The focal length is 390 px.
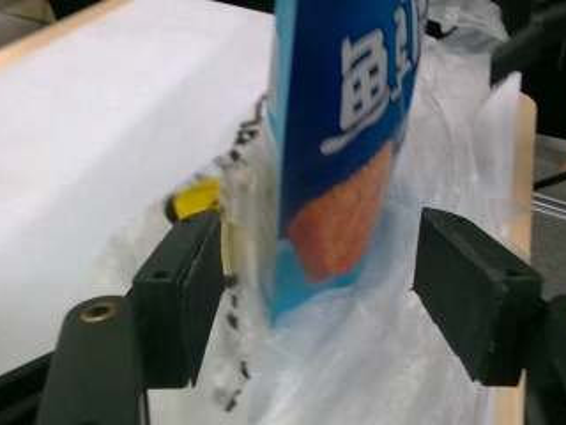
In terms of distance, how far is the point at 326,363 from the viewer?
21.3cm

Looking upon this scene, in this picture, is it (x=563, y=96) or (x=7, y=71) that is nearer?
(x=7, y=71)

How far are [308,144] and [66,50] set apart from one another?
405 millimetres

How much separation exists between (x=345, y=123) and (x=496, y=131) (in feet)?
0.931

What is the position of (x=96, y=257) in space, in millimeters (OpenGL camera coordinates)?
(-124, -30, -254)

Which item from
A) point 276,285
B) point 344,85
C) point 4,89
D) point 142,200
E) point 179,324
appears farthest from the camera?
point 4,89

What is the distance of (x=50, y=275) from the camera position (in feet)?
0.800

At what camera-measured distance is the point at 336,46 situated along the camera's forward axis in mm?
126

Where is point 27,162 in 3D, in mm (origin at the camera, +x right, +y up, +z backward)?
(-206, 41, -307)

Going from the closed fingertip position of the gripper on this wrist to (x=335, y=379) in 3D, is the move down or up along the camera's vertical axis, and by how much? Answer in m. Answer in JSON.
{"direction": "down", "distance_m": 0.084}

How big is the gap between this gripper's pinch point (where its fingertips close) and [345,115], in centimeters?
5.8

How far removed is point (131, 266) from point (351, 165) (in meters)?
0.163

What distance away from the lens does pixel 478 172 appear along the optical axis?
1.072 feet

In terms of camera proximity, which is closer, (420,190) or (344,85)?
(344,85)

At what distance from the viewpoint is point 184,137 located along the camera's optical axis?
1.109 feet

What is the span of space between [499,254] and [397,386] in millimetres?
163

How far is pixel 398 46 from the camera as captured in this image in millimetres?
148

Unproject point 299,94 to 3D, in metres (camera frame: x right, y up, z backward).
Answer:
(0.006, 0.040, -0.130)

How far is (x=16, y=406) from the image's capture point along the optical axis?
2.40 inches

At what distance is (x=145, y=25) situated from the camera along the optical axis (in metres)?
0.471

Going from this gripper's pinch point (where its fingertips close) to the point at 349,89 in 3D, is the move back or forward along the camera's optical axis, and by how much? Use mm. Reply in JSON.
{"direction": "forward", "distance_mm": 27}

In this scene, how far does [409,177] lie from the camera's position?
318 millimetres

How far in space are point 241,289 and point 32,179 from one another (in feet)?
0.704

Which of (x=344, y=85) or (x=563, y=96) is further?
(x=563, y=96)

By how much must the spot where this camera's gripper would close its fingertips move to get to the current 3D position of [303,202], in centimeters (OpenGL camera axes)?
(-0.1, 1.2, -4.9)

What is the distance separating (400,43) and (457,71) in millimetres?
194

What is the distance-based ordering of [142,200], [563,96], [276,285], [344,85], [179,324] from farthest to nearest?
[563,96]
[142,200]
[276,285]
[344,85]
[179,324]
